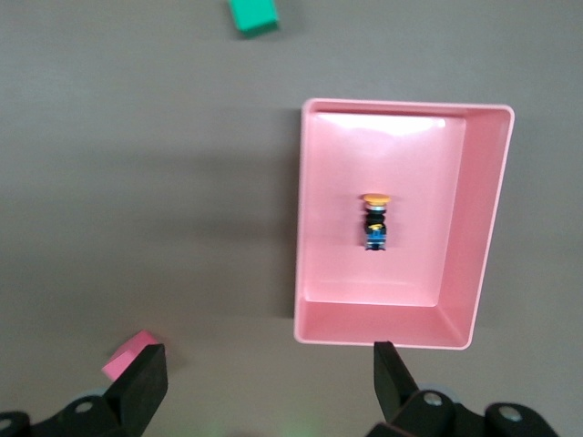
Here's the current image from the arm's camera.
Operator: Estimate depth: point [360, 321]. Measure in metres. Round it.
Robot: about 0.53 m
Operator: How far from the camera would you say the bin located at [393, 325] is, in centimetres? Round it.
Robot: about 53 cm
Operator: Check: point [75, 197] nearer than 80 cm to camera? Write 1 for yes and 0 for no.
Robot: 1
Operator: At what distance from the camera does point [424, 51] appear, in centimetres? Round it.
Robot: about 47 cm
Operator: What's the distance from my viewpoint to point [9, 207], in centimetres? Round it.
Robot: about 55 cm
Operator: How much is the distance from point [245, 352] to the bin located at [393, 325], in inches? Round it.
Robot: about 10 in
